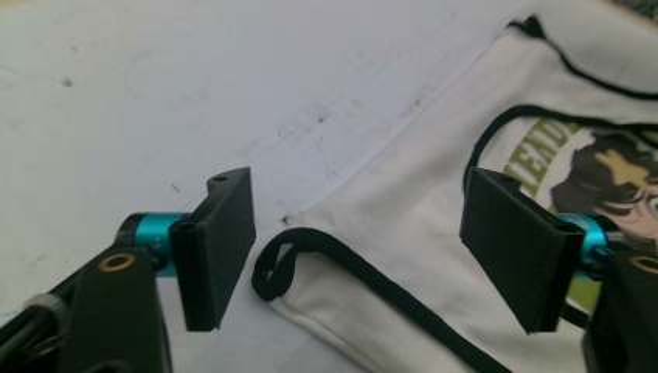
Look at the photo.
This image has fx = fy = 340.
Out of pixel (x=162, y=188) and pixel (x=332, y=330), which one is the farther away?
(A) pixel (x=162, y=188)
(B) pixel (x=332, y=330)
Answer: (A)
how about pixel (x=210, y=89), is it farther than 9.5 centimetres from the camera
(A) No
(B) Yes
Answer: (B)
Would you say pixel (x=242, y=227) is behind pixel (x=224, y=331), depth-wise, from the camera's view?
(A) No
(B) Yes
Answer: (A)
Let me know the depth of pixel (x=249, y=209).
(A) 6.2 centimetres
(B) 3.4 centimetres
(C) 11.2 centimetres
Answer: (C)
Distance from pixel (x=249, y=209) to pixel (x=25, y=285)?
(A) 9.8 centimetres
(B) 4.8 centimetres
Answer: (A)
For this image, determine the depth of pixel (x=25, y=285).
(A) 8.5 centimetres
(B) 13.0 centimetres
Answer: (B)
